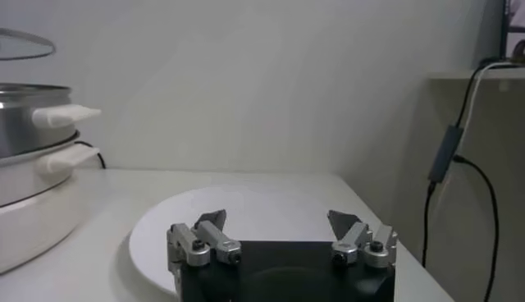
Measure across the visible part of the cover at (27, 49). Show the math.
Physical size: about 5.7 cm
Endpoints: (27, 33), (27, 58)
Size in pixels = 58 - 33 = 25 px
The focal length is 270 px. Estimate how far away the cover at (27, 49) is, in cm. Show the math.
Distance = focal length * physical size / size in pixels = 270 * 5.7 / 25 = 61.6 cm
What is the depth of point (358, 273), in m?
0.136
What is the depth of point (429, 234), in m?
0.838
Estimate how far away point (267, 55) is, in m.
0.651
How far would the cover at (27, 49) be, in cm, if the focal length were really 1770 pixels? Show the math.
Distance = focal length * physical size / size in pixels = 1770 * 5.7 / 25 = 403.6 cm
